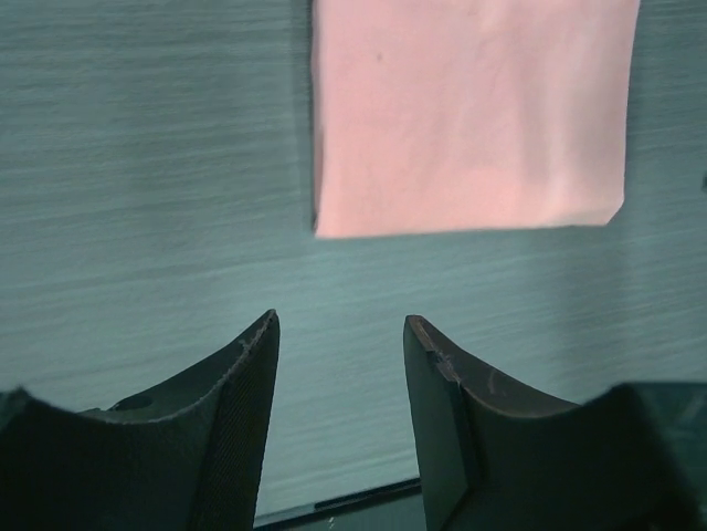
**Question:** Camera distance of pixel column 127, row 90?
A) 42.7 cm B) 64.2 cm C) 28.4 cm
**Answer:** C)

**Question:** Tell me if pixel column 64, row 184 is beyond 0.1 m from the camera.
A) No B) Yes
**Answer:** B)

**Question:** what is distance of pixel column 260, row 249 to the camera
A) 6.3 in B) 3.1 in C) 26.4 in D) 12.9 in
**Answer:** D)

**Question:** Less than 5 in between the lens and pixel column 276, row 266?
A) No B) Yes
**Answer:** A)

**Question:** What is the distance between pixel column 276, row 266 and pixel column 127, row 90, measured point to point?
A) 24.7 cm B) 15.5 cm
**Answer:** B)

